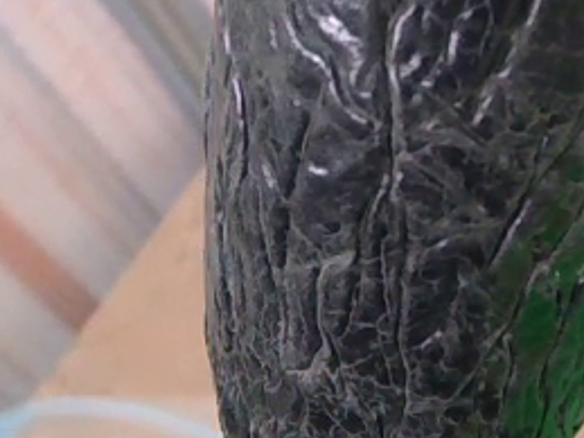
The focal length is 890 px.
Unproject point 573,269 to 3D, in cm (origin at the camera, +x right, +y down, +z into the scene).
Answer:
(2.2, 0.4, 6.7)

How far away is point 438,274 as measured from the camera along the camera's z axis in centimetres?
6.5

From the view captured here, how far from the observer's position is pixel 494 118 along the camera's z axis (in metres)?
0.059

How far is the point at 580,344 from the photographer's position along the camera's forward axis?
0.071 meters

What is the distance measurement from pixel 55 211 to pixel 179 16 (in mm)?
215

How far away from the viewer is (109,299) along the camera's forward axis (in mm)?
769

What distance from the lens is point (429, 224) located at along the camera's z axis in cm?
6.3

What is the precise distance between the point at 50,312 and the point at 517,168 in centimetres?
77.8

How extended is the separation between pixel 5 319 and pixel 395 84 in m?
0.757

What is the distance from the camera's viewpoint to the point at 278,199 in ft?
0.221

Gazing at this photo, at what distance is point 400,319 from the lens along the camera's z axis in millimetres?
67

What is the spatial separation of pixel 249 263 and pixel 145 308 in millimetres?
675

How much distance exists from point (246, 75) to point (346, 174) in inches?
0.41

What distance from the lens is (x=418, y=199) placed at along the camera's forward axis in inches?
2.46

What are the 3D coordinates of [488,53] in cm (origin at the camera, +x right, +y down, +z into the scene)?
(1.3, -1.1, 5.7)

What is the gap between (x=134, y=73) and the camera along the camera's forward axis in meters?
0.847

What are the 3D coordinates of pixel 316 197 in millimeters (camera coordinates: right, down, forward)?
(2, -2, 65)

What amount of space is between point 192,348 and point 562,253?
61.8 cm
